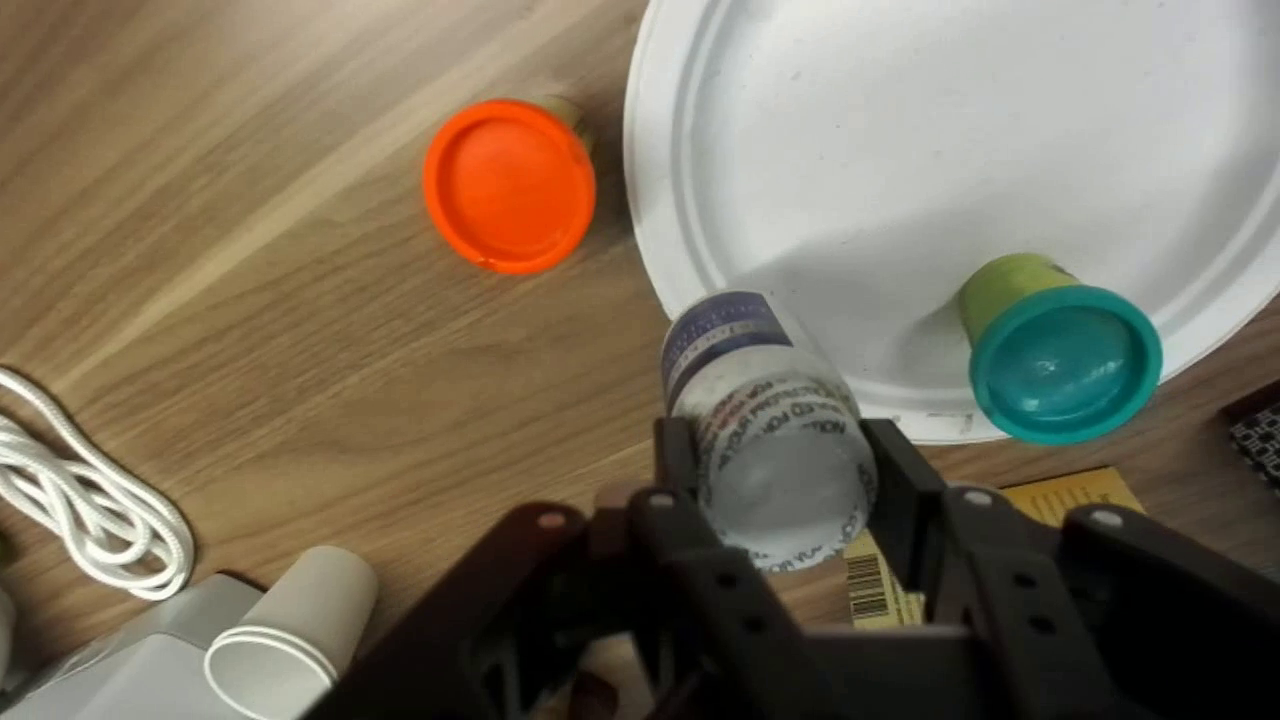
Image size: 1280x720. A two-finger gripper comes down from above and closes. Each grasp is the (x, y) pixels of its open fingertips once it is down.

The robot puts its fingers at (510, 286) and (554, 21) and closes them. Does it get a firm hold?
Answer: Yes

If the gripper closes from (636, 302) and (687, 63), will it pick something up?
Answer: No

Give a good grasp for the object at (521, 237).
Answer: [[453, 78], [609, 250]]

